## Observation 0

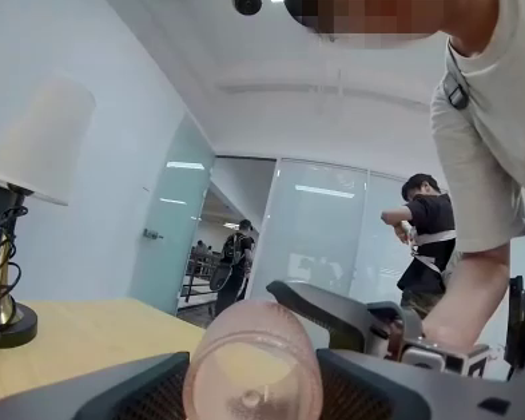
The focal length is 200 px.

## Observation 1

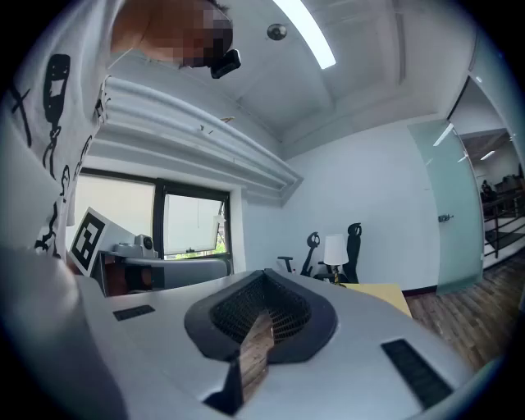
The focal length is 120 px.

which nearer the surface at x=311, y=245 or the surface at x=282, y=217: The surface at x=311, y=245.
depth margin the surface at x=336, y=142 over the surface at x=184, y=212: 0.32 meters.
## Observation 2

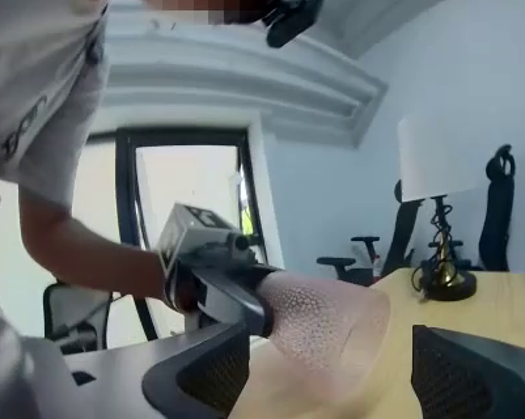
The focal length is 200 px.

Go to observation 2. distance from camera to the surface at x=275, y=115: 1.51 meters.
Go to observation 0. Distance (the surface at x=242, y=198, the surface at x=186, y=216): 1.91 meters.
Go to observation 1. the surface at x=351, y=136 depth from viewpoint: 1.56 meters.
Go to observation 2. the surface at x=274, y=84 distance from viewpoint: 1.44 meters.
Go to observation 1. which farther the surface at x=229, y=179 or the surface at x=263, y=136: The surface at x=263, y=136.
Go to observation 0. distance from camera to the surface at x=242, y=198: 4.15 meters.
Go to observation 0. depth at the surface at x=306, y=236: 2.20 meters.
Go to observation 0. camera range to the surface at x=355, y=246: 2.07 meters.
